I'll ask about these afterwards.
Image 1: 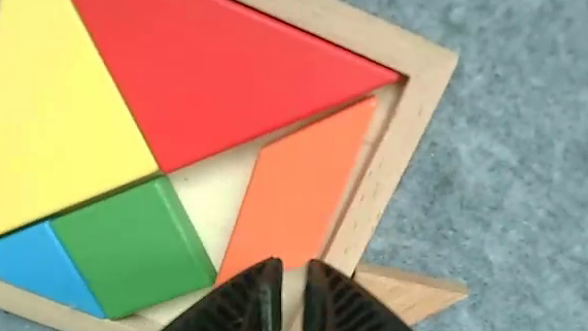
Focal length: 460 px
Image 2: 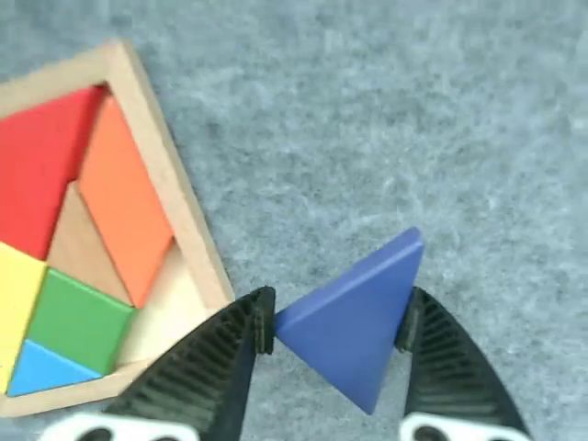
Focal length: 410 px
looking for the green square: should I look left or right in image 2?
left
